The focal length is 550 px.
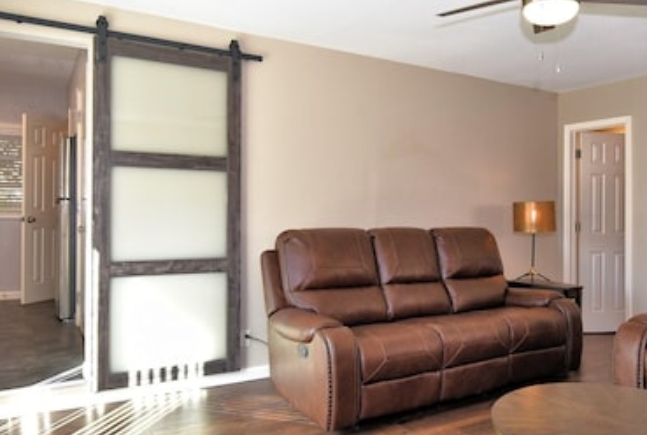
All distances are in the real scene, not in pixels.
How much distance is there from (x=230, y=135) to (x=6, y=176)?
458 centimetres

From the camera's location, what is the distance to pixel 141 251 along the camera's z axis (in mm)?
3725

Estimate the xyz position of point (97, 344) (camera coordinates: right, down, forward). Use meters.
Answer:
(-1.38, 0.78, 3.57)

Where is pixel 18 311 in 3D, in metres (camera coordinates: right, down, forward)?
(-3.31, 1.01, 6.39)

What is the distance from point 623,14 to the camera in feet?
11.0

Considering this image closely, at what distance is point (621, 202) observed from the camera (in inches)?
216

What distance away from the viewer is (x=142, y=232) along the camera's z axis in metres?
3.73

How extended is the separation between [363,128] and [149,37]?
1.76 meters

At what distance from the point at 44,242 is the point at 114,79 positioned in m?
4.02

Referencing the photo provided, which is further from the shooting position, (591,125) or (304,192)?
(591,125)

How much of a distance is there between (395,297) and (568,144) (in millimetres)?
3034

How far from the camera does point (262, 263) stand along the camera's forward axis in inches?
146

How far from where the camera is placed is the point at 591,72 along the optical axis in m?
4.79

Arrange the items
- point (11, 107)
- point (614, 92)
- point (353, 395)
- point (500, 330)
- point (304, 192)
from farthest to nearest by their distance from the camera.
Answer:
point (11, 107)
point (614, 92)
point (304, 192)
point (500, 330)
point (353, 395)

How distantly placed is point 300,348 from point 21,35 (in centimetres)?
247

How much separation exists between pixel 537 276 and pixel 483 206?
0.87 m

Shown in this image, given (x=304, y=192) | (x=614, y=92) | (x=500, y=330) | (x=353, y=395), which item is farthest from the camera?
(x=614, y=92)

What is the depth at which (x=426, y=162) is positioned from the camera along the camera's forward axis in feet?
15.9

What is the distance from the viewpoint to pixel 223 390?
380cm

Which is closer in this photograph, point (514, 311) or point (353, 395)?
point (353, 395)

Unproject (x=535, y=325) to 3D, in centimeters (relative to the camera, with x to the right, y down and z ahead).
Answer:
(145, 73, 362)

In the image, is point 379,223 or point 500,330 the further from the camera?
point 379,223

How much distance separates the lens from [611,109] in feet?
16.7
